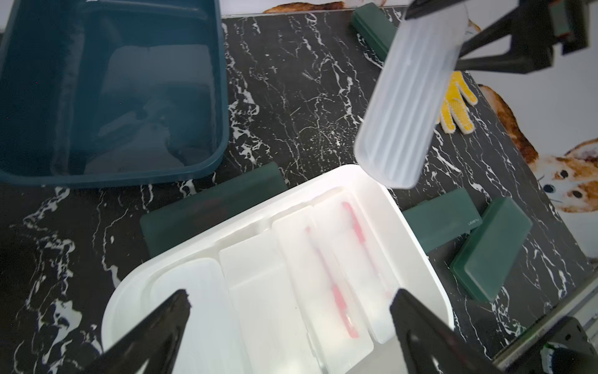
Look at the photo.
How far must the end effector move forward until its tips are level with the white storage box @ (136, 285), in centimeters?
For the fingertips to be even with the white storage box @ (136, 285), the arm must advance 8.0 cm.

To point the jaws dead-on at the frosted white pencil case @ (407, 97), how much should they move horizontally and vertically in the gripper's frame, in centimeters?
The alignment correction needed for the frosted white pencil case @ (407, 97) in the gripper's own frame is 10.5 cm to the right and 6.7 cm up.

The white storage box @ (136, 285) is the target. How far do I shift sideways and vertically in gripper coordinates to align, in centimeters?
To center the white storage box @ (136, 285) on the tool axis, the gripper moves 15.6 cm to the left and 9.2 cm down.

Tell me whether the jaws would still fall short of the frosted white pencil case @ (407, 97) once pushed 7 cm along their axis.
Yes

